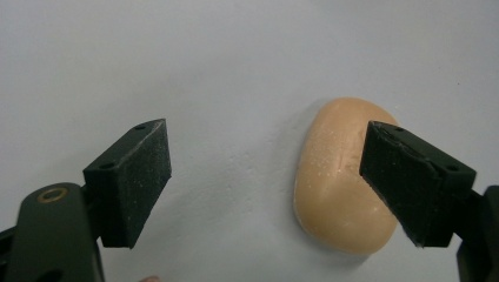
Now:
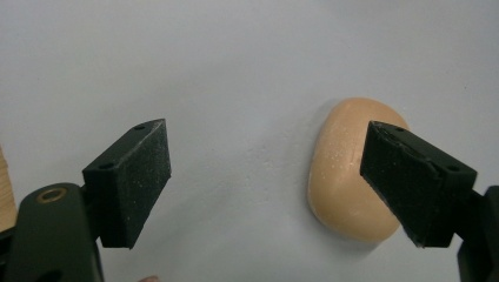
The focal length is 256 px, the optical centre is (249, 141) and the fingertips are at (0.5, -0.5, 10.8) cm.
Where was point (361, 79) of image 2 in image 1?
[351, 76]
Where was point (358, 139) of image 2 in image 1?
[346, 143]
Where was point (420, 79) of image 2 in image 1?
[412, 76]
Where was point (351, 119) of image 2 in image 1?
[339, 121]
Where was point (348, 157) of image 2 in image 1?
[335, 163]
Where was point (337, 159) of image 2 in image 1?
[323, 166]
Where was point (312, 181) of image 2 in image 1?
[298, 190]
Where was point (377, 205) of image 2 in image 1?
[367, 214]
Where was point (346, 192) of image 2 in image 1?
[334, 201]
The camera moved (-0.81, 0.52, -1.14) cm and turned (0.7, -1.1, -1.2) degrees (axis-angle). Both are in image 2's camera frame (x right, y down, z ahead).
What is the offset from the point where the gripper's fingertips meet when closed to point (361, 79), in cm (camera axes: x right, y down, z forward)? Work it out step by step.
Match in image 1: (351, 76)
Lens distortion: small
Corrected for the turn = (351, 76) rotated by (-0.7, 1.1, 1.2) degrees = (358, 81)
Parallax in x = 358 - 361 = -3 px, too small to triangulate
Depth ≈ 20.5 cm
Right of the camera = (x - centre x) · depth / focal length = (361 - 249) · 20.5 / 256 = 9.0 cm
Down from the camera = (y - centre y) · depth / focal length = (79 - 141) · 20.5 / 256 = -5.0 cm
Offset = (right, down, depth) - fingertips = (9.0, -5.0, 20.5) - (0.5, -0.5, 10.8) = (8.5, -4.5, 9.7) cm
Between the fingers? no
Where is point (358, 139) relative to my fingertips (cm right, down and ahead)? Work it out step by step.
Match in image 1: (346, 143)
Lens distortion: small
Corrected for the turn = (346, 143) rotated by (-0.7, 1.1, 1.2) degrees = (352, 148)
Parallax in y = 148 - 139 = 9 px, too small to triangulate
Depth ≈ 14.8 cm
Right of the camera = (x - centre x) · depth / focal length = (358 - 249) · 14.8 / 256 = 6.3 cm
Down from the camera = (y - centre y) · depth / focal length = (139 - 141) · 14.8 / 256 = -0.1 cm
Offset = (right, down, depth) - fingertips = (6.3, -0.1, 14.8) - (0.5, -0.5, 10.8) = (5.8, 0.4, 4.0) cm
Between the fingers? no
